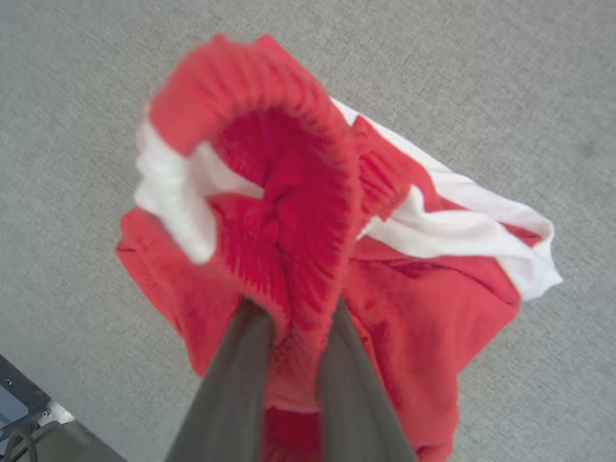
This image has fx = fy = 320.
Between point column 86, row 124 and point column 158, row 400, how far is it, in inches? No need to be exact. My estimate is 6 in.
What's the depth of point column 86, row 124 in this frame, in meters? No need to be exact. Its depth is about 0.15 m.
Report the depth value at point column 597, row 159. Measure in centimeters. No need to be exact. Its depth is about 16 cm.
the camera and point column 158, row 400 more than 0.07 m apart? Yes
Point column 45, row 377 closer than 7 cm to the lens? No
